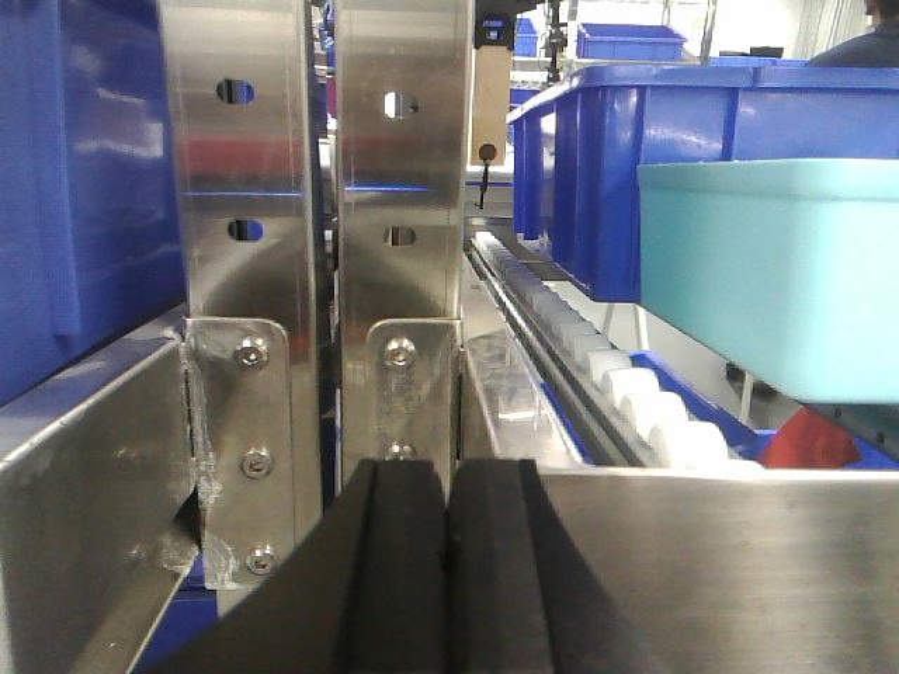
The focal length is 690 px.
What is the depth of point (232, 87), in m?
0.22
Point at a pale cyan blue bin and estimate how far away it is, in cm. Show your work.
Location: (769, 260)
Endpoints: (769, 160), (769, 382)
Apparent size = 382 − 160 = 222 px
Real size ≈ 10.7 cm
Distance from the camera = focal length × real size / apparent size = 690 × 10.7 / 222 = 33.3 cm
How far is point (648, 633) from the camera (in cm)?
17.3
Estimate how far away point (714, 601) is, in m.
0.17
